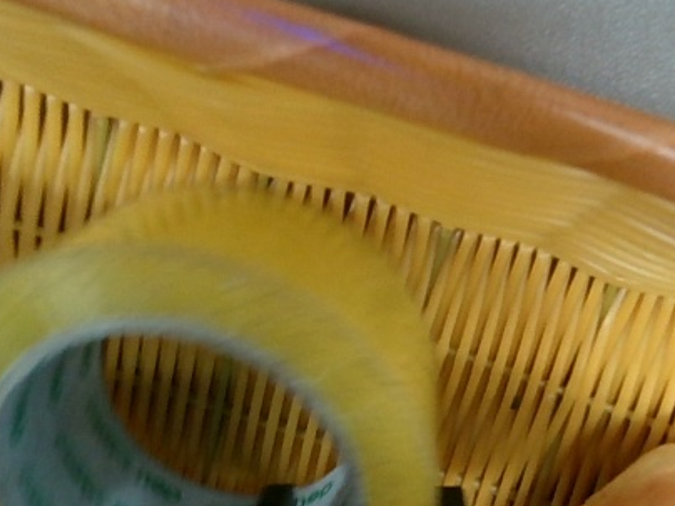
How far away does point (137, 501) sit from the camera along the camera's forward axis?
0.18 metres

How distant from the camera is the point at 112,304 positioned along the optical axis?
0.391 ft

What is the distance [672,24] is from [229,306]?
11.6cm

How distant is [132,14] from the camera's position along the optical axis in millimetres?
92

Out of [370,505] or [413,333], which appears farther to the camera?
[413,333]

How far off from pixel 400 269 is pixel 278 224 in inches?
1.43

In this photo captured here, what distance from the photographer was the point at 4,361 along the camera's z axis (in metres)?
0.13

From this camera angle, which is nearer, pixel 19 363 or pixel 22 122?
pixel 19 363

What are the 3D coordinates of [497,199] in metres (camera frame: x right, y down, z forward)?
(0.030, -0.010, 0.120)

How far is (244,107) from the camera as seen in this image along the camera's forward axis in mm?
112

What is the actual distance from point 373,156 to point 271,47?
34 millimetres

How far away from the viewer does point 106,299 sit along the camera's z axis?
0.390 feet

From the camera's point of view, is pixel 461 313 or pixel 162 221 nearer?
pixel 162 221

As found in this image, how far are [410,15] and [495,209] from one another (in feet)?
0.17

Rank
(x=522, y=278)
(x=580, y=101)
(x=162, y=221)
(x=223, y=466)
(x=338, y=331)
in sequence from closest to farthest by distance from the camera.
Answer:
(x=580, y=101), (x=338, y=331), (x=162, y=221), (x=522, y=278), (x=223, y=466)

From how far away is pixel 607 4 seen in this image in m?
0.14

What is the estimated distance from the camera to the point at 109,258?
0.12 metres

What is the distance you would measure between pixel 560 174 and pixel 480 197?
0.03 metres

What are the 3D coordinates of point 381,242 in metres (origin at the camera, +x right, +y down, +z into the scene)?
(0.011, -0.002, 0.163)

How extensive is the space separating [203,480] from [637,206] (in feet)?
0.49

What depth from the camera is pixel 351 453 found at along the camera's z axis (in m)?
0.12

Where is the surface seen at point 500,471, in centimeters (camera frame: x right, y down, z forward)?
(4.6, 6.2, 17.8)

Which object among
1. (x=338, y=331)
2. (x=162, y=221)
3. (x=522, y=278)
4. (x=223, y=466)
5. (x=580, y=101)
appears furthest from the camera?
(x=223, y=466)
